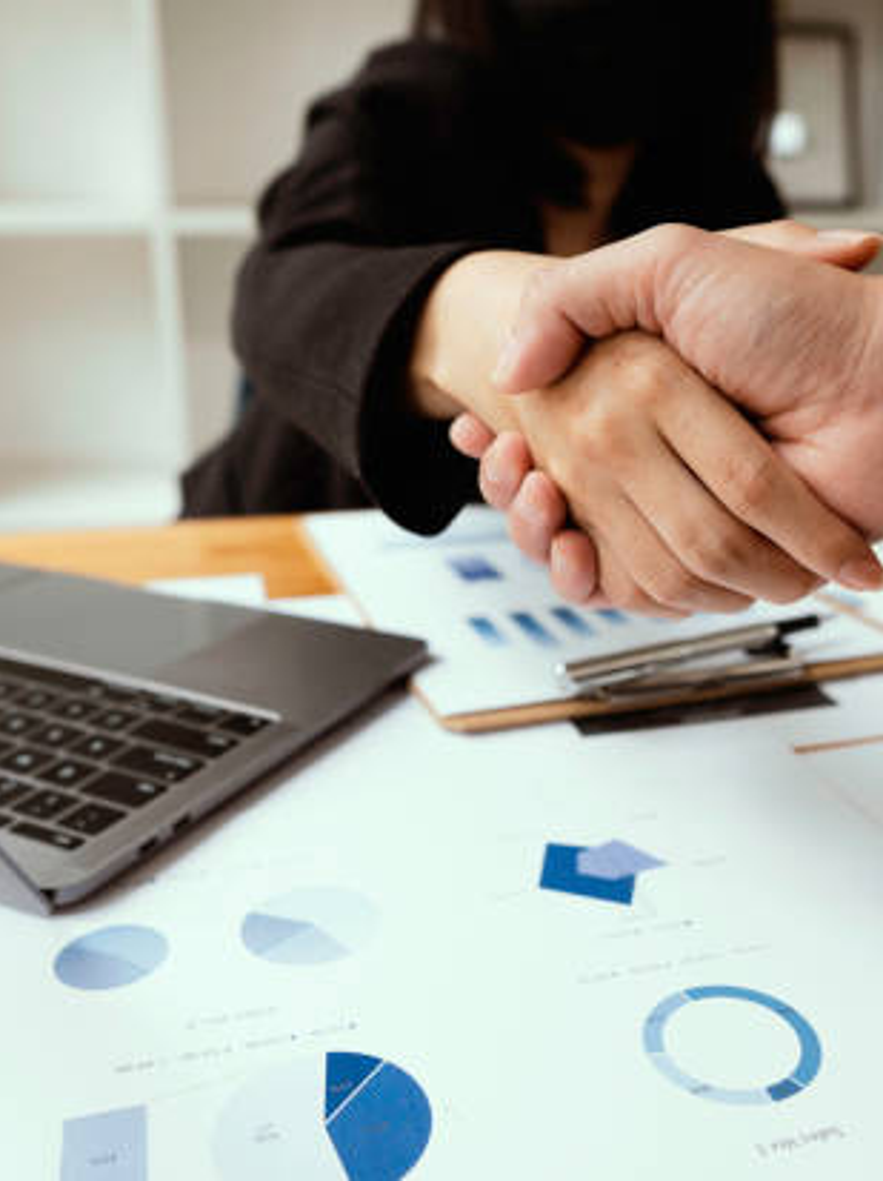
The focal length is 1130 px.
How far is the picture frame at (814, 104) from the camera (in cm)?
197.6
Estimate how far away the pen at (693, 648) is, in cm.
54.0
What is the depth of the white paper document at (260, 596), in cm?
67.8
